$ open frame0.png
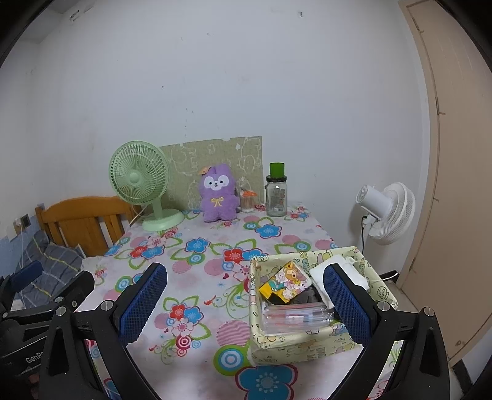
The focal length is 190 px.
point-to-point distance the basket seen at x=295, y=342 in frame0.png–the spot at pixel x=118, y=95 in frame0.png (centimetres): 98.7
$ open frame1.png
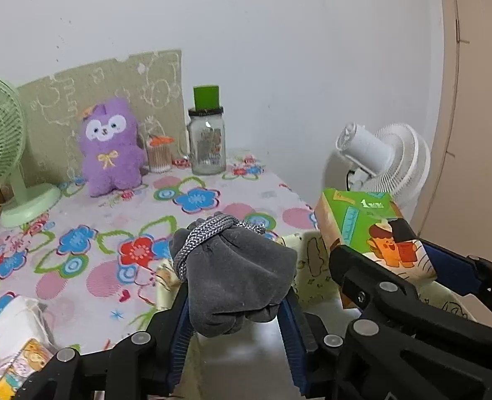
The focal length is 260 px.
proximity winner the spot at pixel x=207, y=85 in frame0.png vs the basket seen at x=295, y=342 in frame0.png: basket seen at x=295, y=342 in frame0.png
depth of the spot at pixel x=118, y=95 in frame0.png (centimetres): 58.1
